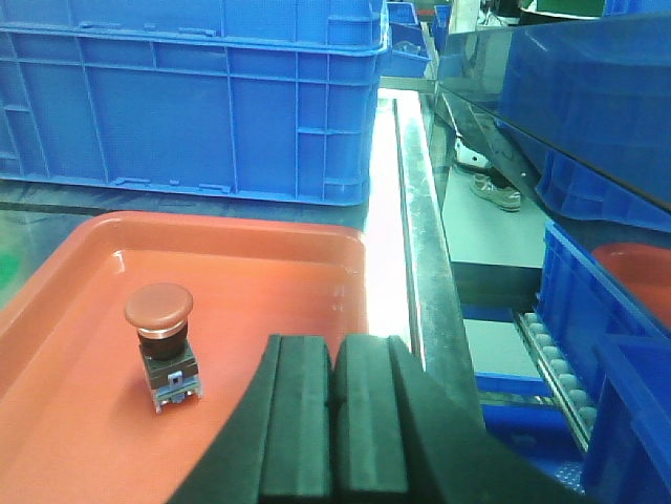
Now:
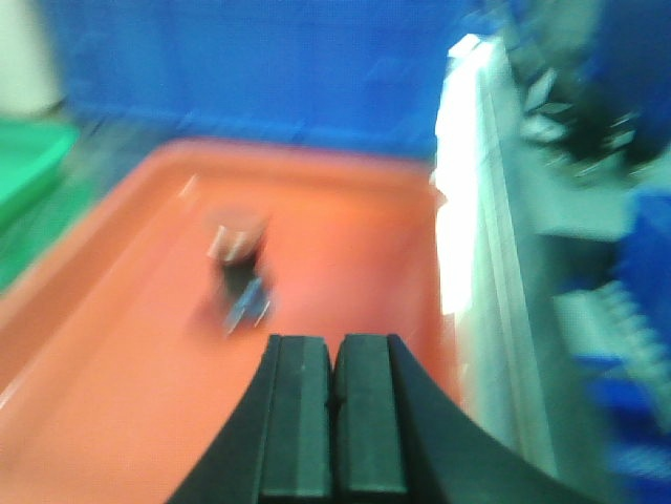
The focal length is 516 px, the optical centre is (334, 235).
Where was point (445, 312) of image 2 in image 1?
hidden
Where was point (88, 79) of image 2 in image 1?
[11, 149]
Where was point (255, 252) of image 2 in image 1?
[183, 331]
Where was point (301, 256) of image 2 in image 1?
[233, 322]
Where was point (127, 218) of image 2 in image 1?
[54, 296]
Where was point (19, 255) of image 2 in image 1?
out of view
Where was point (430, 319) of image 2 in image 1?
hidden
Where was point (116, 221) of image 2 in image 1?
[43, 300]
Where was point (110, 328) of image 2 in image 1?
[38, 415]
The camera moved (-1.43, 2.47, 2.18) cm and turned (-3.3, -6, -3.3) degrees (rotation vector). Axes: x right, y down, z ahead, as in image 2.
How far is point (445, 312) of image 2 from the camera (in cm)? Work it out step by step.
In image 1: hidden, so can't triangulate
Depth ≈ 29.4 cm
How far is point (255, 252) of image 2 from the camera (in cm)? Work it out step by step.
In image 1: (183, 331)
Lens distortion: small
Without the rotation = (183, 331) rotated by (3.3, 6, 3.3) degrees = (237, 292)
Shift in y = 292 − 252 = 40 px
Pixels from centre = 292 − 235 = 57 px
Depth = (focal length × move down − pixels from centre × move ahead) / shift = (516 × 2.47 − 57 × 2.18) / 40 = (1274.52 − 124.26) / 40 = 1150.26 / 40 = 28.8 cm
